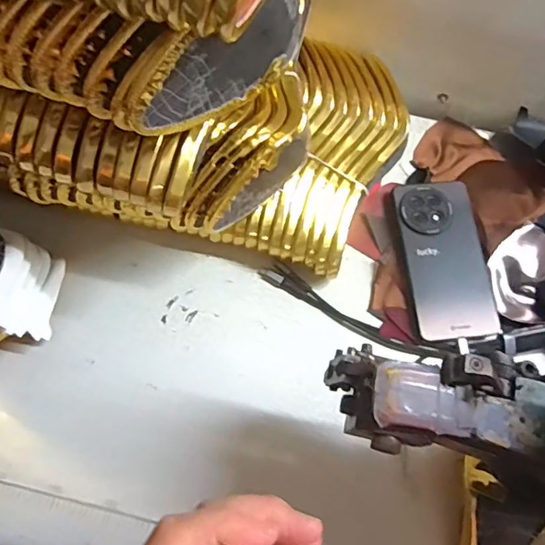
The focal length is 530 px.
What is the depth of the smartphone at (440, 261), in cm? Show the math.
Edges: (426, 184), (460, 338)
Actual span across the view ≈ 15.6 cm
Span in pixels = √((460 − 426)² + (338 − 184)²) = 158 px
Distance from the camera = focal length × actual span ÷ span in pixels = 530 × 15.6 ÷ 158 = 52.3 cm
